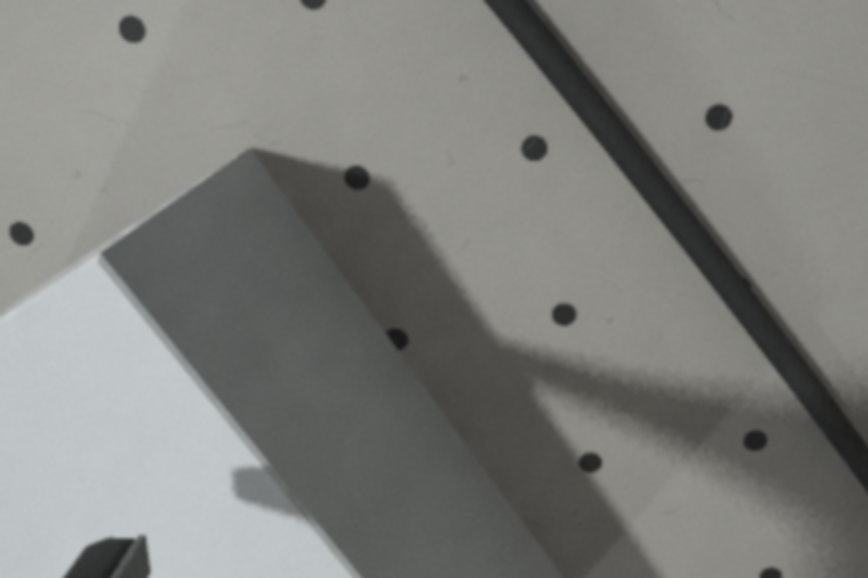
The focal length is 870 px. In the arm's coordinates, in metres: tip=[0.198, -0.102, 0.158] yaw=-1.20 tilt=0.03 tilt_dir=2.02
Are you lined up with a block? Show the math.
Block: at (238, 423)
Going straight down, the gripper lands at: (569, 298)
Gap right in the image ≈ -0.045 m
Gap up in the image ≈ 0.005 m (measured parallel to the ground, though from here the point appears below the landing spot)
Image right, in the arm's axes = (cos(yaw), sin(yaw)) = (cos(-1.20), sin(-1.20)) = (0.362, -0.932)
Image up, in the arm's axes = (-sin(yaw), cos(yaw)) = (0.932, 0.362)
Move = gap right × image right + gap up × image up = -0.045 × (0.362, -0.932) + 0.005 × (0.932, 0.362) = (-0.012, 0.044) m
Target = tip + move = (0.198, -0.102) + (-0.012, 0.044) = (0.186, -0.058) m
Length of the move = √((-0.012)² + 0.044²) = 0.046 m
Lined up (within 0.02 m)? 0.046 ≥ 0.02, so no
